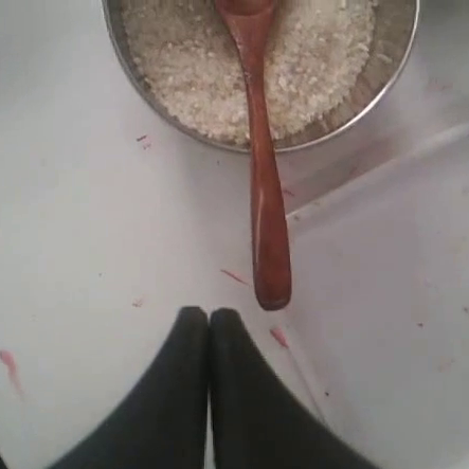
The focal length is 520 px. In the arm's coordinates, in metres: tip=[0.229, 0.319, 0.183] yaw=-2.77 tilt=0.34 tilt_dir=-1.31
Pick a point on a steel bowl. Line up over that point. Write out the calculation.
Steel bowl: pixel (398, 64)
Where the gripper would land: (186, 283)
Error right in the image ≈ 0.089 m
Error up in the image ≈ 0.106 m
Image right, in the arm's axes = (cos(yaw), sin(yaw)) = (cos(-2.77), sin(-2.77)) = (-0.932, -0.363)
Image up, in the arm's axes = (-sin(yaw), cos(yaw)) = (0.363, -0.932)
Move = error right × image right + error up × image up = 0.089 × (-0.932, -0.363) + 0.106 × (0.363, -0.932) = (-0.044, -0.131) m
New position = tip + move = (0.229, 0.319) + (-0.044, -0.131) = (0.185, 0.188) m
Length of the move = √((-0.044)² + (-0.131)²) = 0.138 m
Lined up before moving (within 0.02 m)? 0.138 ≥ 0.02, so no
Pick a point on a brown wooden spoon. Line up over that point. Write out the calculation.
Brown wooden spoon: pixel (266, 191)
Where the gripper would land: (186, 283)
Error right in the image ≈ 0.029 m
Error up in the image ≈ 0.048 m
Image right, in the arm's axes = (cos(yaw), sin(yaw)) = (cos(-2.77), sin(-2.77)) = (-0.932, -0.363)
Image up, in the arm's axes = (-sin(yaw), cos(yaw)) = (0.363, -0.932)
Move = error right × image right + error up × image up = 0.029 × (-0.932, -0.363) + 0.048 × (0.363, -0.932) = (-0.010, -0.055) m
New position = tip + move = (0.229, 0.319) + (-0.010, -0.055) = (0.219, 0.264) m
Length of the move = √((-0.010)² + (-0.055)²) = 0.056 m
Lined up before moving (within 0.02 m)? 0.056 ≥ 0.02, so no
